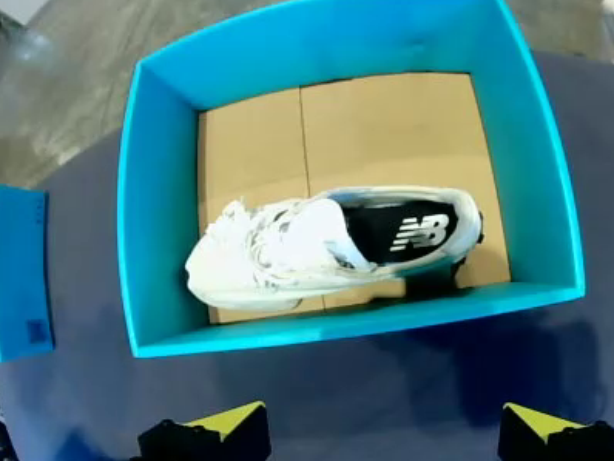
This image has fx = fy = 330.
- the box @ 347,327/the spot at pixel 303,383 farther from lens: the spot at pixel 303,383
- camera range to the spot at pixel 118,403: 41.0 cm
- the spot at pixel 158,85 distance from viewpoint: 32.5 cm
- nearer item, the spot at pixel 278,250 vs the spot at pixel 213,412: the spot at pixel 278,250
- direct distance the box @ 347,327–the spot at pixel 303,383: 18.0 cm
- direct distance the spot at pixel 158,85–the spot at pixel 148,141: 7.4 cm
